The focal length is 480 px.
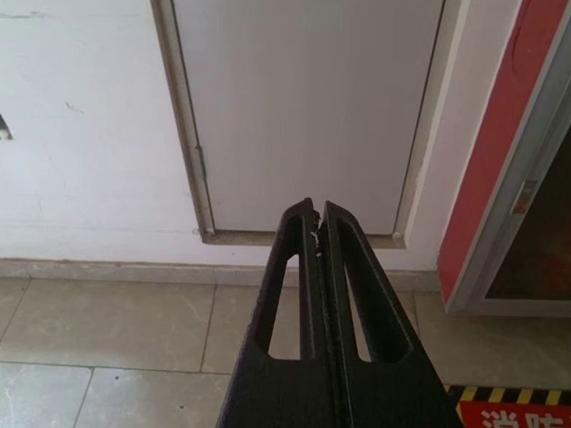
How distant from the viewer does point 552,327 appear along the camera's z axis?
131.4 cm

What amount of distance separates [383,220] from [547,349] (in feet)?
1.844

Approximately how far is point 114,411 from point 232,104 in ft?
2.704

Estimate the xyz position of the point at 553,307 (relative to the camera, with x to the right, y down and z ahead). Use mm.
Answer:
(659, 229, 1173)

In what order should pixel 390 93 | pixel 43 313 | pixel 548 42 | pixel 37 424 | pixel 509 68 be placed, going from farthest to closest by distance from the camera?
pixel 43 313 → pixel 37 424 → pixel 390 93 → pixel 509 68 → pixel 548 42

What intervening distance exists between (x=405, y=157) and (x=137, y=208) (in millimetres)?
694

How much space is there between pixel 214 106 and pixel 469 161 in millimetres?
581

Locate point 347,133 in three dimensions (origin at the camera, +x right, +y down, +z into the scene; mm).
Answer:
(142, -184, 1100)

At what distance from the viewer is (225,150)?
1146 mm

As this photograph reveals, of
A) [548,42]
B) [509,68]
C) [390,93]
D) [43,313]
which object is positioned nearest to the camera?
[548,42]

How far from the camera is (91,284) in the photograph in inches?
57.39

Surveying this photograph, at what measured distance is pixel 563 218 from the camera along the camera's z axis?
37.86 inches

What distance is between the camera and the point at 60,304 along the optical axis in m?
1.410

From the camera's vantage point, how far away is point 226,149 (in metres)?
1.146

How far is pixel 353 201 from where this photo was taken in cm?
125.2

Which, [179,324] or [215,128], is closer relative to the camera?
[215,128]

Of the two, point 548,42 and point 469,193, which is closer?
point 548,42

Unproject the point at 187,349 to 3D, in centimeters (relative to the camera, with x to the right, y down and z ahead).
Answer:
(-27.2, 37.5, 131.0)

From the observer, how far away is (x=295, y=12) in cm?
90.9

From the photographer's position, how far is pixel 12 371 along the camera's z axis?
1268 mm

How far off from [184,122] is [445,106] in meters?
0.565

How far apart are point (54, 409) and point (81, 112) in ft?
2.483

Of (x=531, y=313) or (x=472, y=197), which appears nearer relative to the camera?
(x=472, y=197)
